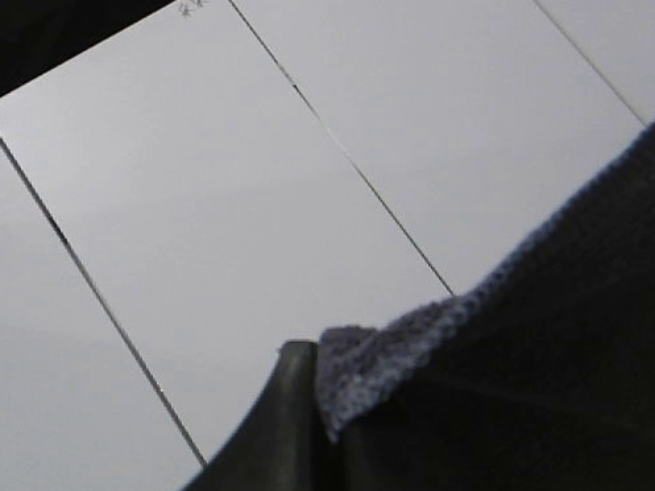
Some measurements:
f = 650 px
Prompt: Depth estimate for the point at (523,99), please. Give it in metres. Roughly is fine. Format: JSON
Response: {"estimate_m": 0.98}

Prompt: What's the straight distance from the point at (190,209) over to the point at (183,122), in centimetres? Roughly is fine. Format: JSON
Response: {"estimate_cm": 13}

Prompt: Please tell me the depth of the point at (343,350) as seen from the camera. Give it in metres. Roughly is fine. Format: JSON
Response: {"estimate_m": 0.11}

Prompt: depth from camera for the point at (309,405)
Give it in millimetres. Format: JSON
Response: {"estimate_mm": 94}

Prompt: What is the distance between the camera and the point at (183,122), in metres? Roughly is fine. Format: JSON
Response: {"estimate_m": 0.90}

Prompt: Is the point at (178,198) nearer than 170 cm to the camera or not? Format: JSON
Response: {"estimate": true}

